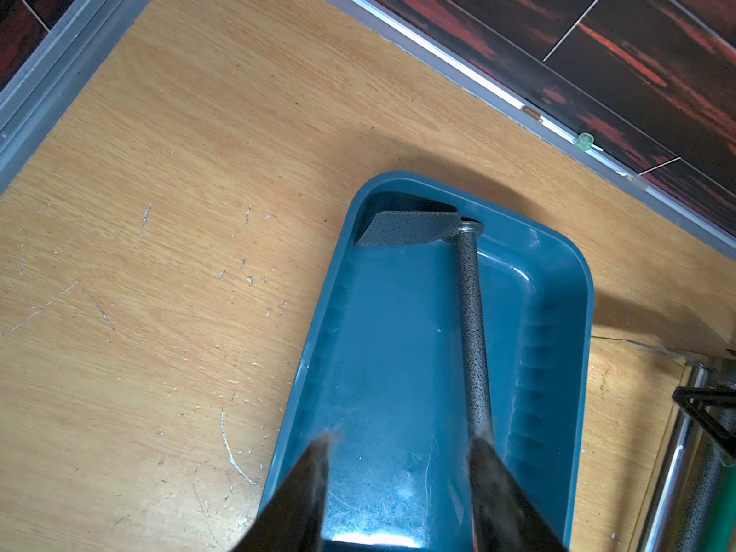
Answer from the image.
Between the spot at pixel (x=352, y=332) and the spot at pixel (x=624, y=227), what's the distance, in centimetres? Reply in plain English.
Between the spot at pixel (x=352, y=332) and the spot at pixel (x=624, y=227), the distance is 40.0 centimetres.
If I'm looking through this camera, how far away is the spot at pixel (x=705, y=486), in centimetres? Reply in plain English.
From the viewpoint of this photo, the spot at pixel (x=705, y=486) is 33.0 centimetres away.
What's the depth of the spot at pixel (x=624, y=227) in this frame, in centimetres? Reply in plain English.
Measured from the camera, the spot at pixel (x=624, y=227) is 40.5 centimetres away.
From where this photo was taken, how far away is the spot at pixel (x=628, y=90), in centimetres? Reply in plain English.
The camera is separated from the spot at pixel (x=628, y=90) by 32.8 centimetres.
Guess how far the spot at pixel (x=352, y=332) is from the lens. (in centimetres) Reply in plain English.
Measured from the camera, the spot at pixel (x=352, y=332) is 30.8 centimetres away.
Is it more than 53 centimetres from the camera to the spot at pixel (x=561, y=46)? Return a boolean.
false
